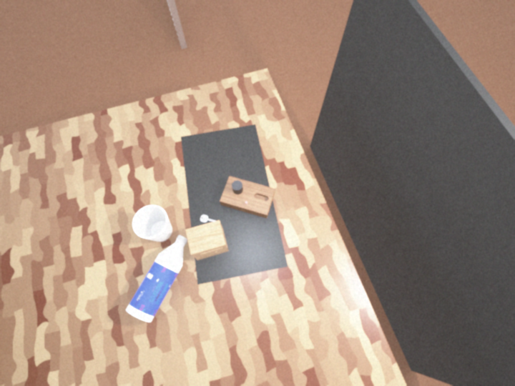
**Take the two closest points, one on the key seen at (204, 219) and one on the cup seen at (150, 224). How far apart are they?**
8 centimeters

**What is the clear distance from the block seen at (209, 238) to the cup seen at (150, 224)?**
5 centimeters

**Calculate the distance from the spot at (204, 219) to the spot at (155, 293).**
24 centimeters

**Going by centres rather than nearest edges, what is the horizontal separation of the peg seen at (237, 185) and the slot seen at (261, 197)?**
7 centimeters

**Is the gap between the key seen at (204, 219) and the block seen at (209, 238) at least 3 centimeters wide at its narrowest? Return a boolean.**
false

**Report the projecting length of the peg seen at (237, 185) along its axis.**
3 centimeters

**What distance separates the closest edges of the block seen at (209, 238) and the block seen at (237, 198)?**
7 centimeters

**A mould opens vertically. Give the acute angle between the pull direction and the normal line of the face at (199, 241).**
0°

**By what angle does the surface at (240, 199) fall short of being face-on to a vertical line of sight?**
0°

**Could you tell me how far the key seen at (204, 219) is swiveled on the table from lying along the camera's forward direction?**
73°

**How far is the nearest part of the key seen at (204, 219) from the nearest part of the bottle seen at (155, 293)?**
7 centimeters

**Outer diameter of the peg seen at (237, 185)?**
3 centimeters

